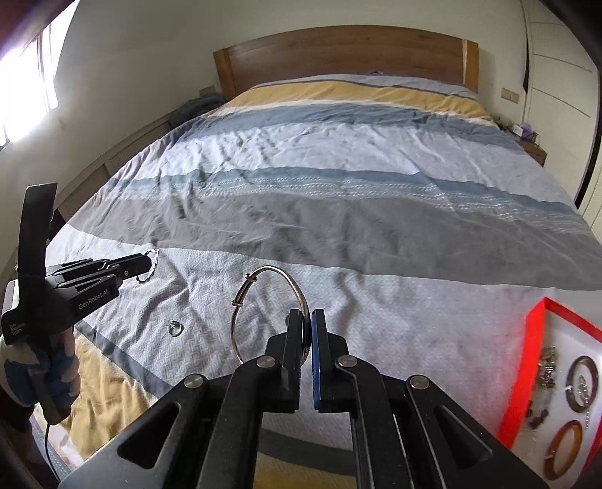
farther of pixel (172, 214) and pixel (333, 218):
Pixel (172, 214)
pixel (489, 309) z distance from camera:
19 cm
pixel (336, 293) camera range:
24 cm
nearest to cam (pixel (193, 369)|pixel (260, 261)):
Pixel (193, 369)
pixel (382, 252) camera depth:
27 cm
